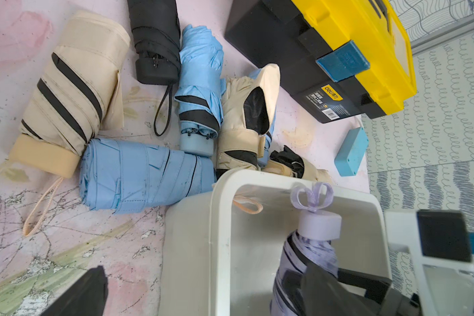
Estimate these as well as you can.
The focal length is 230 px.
what move, relative to the hand itself, reaches the yellow-lidded black toolbox at pixel 313,19
Right: 0.157 meters; up: 0.101 meters; forward: 0.307 meters.
Is the umbrella at pixel 197,96 within 0.03 meters of the gripper's line of approach? Write 1 for yes and 0 for no.
1
I need to center on the white storage box at pixel 224,245. Shift left or right?
Right.
tcp to the umbrella at pixel 197,96 along the approach axis, how far
0.232 meters.
How far is it, along the gripper's heading, from the fingertips to the white storage box at pixel 224,245?
0.051 meters.
